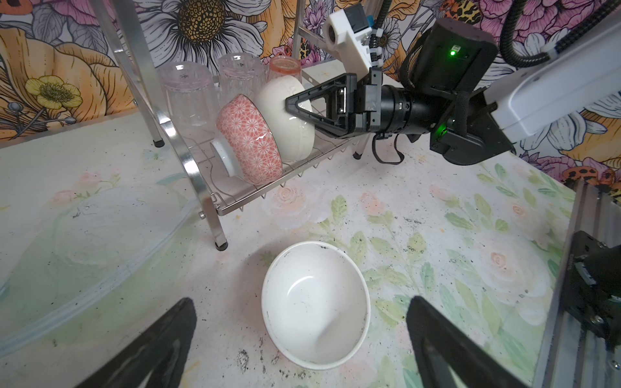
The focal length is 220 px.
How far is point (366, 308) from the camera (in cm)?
23.6
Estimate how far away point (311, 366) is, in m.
0.199
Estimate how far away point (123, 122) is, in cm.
41.6
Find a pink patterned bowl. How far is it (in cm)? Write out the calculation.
Location: (242, 125)
Edge pixels: (232, 149), (270, 131)
Span in pixels = √((270 - 232)² + (149 - 131)²) = 42 px
True span ≈ 4.7 cm
Depth = focal length · true span / span in pixels = 220 · 4.7 / 42 = 24.6 cm
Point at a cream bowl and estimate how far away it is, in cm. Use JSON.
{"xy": [315, 302], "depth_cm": 28.2}
